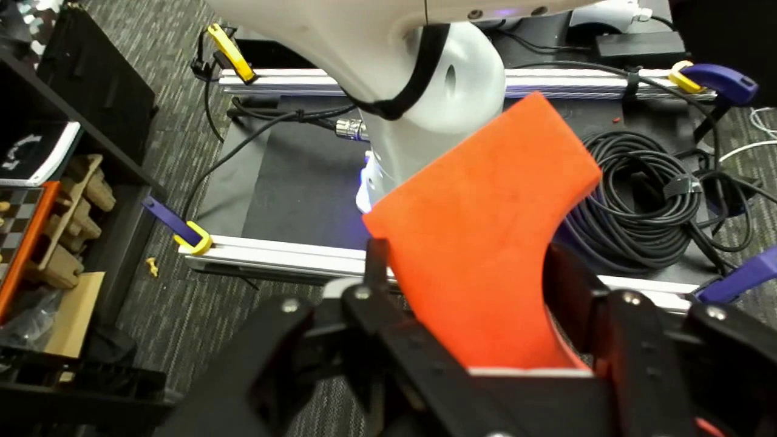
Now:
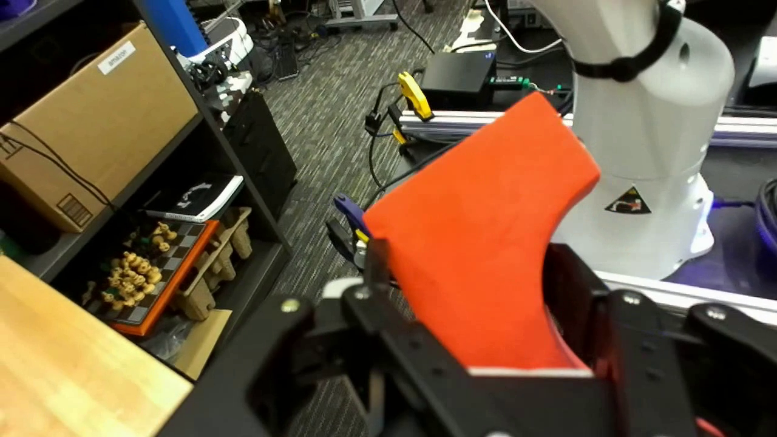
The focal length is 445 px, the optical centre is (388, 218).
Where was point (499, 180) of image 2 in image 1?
moved
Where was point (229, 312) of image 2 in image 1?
[102, 274]
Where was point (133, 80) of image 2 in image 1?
out of view
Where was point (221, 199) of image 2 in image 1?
[57, 155]
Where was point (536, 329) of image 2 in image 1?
moved
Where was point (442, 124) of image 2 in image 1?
[268, 85]
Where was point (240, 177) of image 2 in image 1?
[76, 123]
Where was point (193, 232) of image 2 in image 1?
[30, 199]
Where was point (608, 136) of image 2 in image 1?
[396, 155]
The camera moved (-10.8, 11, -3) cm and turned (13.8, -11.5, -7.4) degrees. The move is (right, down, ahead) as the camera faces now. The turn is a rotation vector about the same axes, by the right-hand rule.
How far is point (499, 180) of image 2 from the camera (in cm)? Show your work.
Match in image 1: it moved, so can't triangulate
Depth by eye ≈ 15.0 cm
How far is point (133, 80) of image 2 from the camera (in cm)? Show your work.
Match in image 1: out of view, so can't triangulate
Depth by eye ≈ 116.6 cm
